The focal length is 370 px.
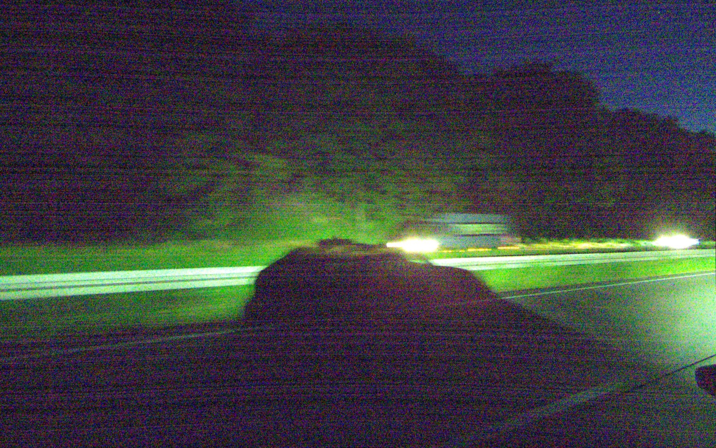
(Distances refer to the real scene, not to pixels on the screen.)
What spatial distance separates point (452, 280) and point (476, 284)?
2.03ft

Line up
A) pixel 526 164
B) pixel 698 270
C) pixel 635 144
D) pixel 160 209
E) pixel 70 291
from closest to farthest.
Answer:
pixel 70 291 → pixel 698 270 → pixel 160 209 → pixel 526 164 → pixel 635 144

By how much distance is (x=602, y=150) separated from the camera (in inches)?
1423

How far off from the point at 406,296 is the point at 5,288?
625 centimetres

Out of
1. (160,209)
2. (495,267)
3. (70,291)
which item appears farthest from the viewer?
(160,209)

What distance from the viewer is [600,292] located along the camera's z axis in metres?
8.82

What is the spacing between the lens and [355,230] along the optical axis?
30.6 metres

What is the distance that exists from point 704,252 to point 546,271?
11.1 metres

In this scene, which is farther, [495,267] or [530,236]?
[530,236]

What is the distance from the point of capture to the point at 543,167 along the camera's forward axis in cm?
3826

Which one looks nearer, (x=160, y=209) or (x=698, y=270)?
(x=698, y=270)

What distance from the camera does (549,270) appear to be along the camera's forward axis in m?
10.0

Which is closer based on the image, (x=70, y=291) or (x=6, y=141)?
(x=70, y=291)

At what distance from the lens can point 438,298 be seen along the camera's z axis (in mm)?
7669

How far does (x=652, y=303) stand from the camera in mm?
7445

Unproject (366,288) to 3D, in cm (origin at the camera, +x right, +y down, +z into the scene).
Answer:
(11, 124, 767)

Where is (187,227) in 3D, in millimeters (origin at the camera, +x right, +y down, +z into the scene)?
(-11419, 48, 24255)

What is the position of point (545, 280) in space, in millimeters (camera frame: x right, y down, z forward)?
(4939, 1390, 9797)

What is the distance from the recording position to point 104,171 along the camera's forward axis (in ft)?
66.9

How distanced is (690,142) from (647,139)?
5170 mm

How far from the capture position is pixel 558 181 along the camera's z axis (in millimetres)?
36539

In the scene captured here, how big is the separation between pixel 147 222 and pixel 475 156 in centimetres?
2357

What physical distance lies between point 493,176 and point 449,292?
2457 centimetres
